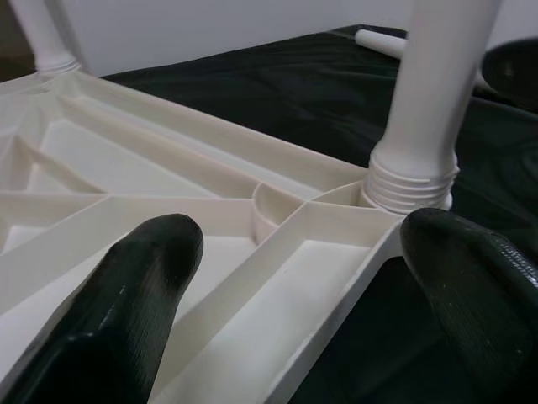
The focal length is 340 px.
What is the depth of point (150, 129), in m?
0.332
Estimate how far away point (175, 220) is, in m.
0.097
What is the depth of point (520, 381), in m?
0.060
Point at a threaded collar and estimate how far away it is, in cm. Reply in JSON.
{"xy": [413, 182], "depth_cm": 18.8}
